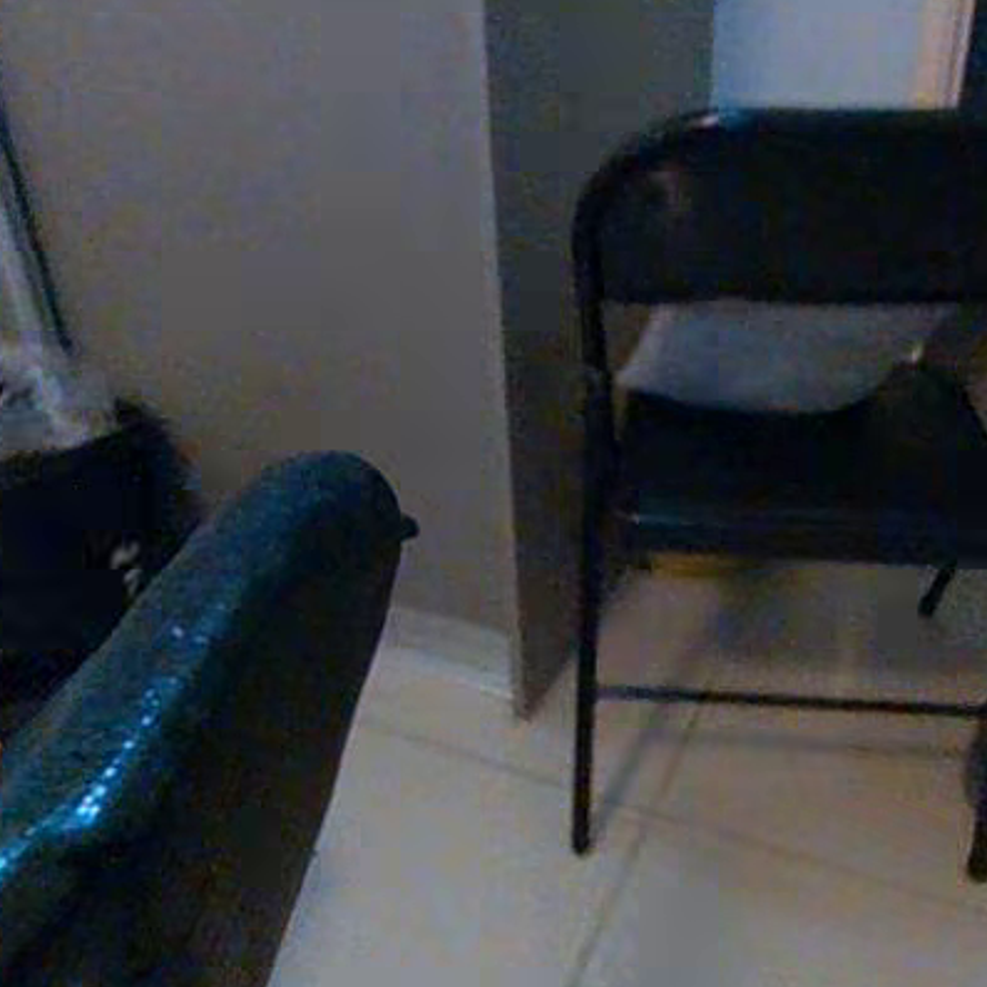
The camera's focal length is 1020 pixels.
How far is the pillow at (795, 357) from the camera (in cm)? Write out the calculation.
Physical size ≈ 25.5 cm
Edge pixels: (633, 353), (901, 360)
Apparent size = √((901 - 633)² + (360 - 353)²) = 268 px
Depth = focal length × physical size / apparent size = 1020 × 25.5 / 268 = 97.1 cm
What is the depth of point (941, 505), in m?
0.87
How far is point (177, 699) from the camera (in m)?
0.06
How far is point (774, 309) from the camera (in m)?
0.89
